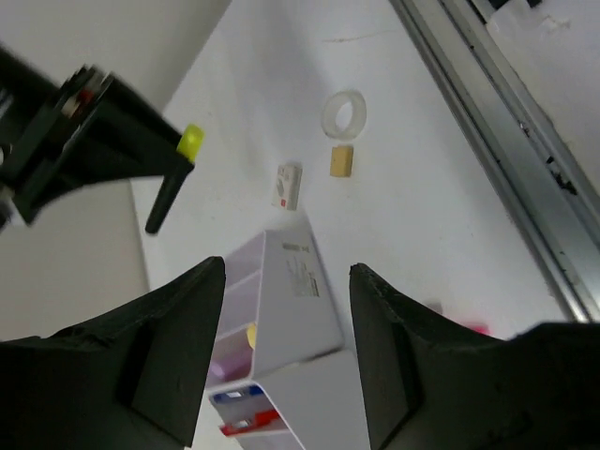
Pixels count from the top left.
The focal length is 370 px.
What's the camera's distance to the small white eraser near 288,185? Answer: Close to 46.1 centimetres.
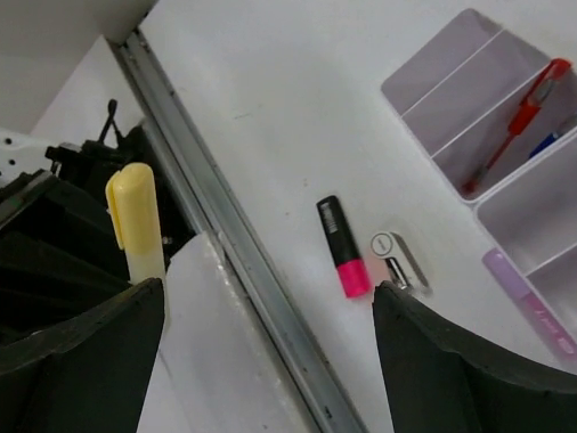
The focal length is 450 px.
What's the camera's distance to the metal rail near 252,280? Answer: Close to 51.8 centimetres.
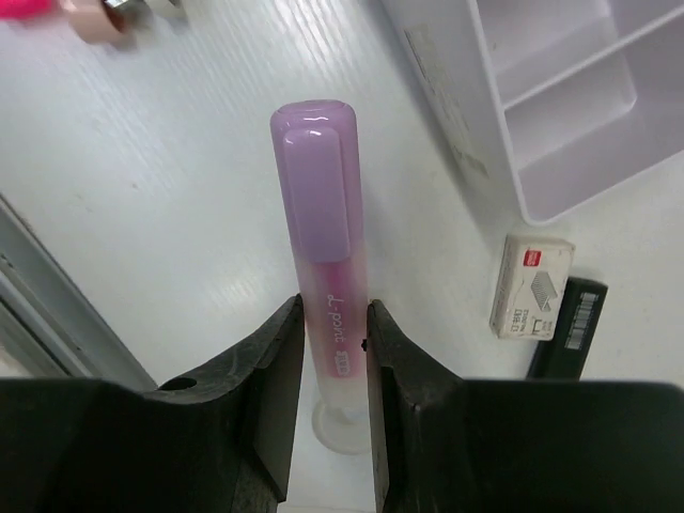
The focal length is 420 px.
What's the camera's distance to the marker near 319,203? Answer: Close to 11.5 centimetres.
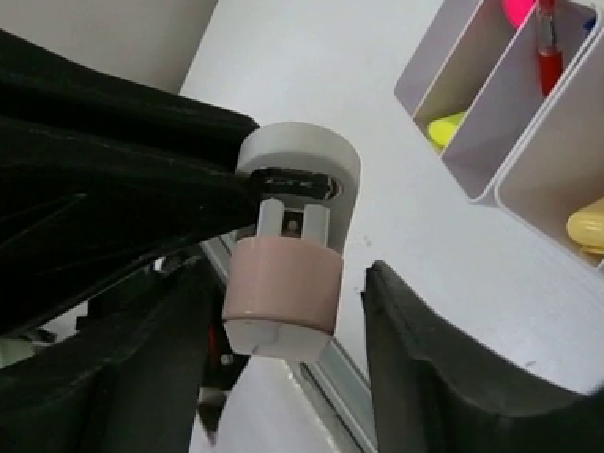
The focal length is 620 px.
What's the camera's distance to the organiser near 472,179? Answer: Close to 30.2 centimetres.
